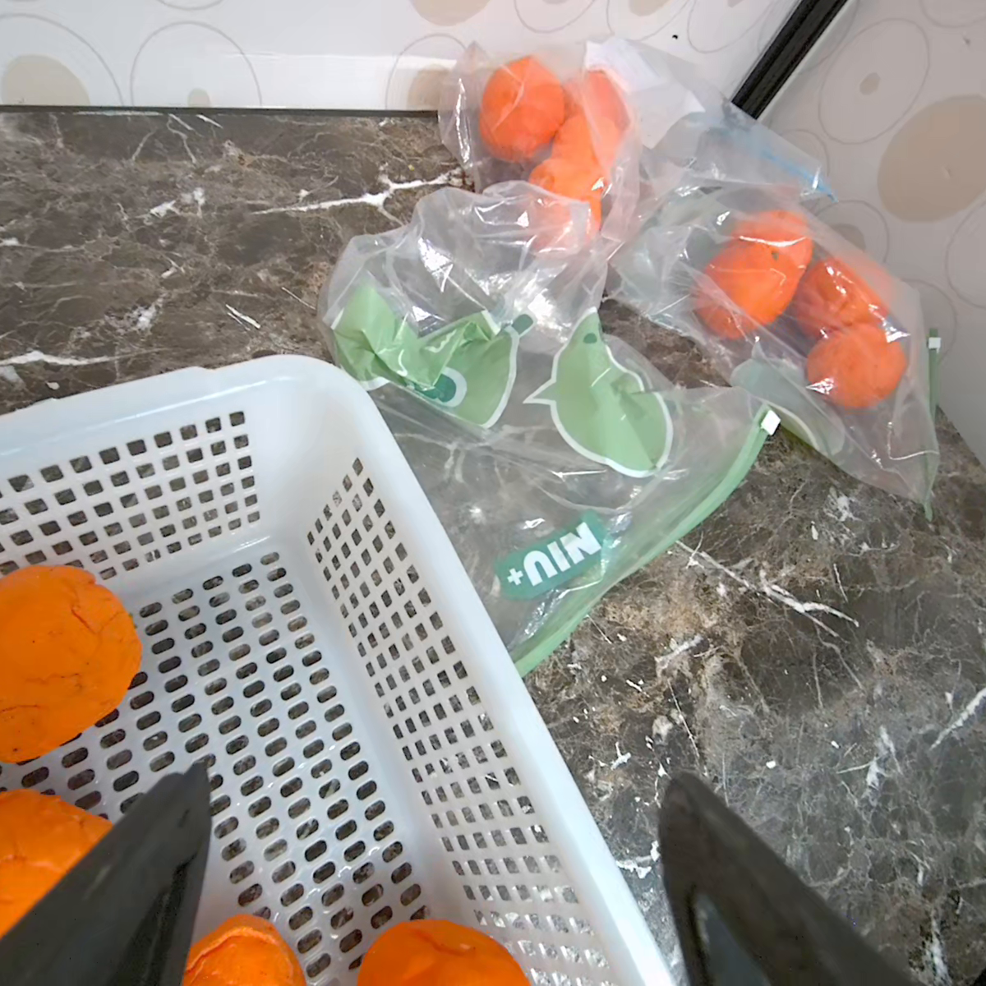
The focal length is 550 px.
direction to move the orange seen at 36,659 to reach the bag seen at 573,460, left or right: right
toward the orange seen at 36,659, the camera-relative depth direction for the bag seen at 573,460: closer
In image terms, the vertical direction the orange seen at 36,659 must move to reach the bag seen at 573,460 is up.
